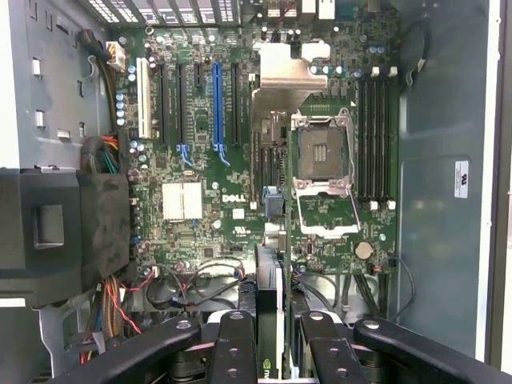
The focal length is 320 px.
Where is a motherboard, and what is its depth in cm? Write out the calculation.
Pixel: (225, 184)
Opposite edges: (128, 140), (397, 140)
Size in the image = 397 - 128 = 269 px
True size ~ 30.7 cm
Distance from the camera = focal length * true size / size in the image = 320 * 30.7 / 269 = 36.5 cm
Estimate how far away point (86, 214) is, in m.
0.257
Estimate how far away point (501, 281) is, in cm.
22.2
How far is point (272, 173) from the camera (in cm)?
36.0
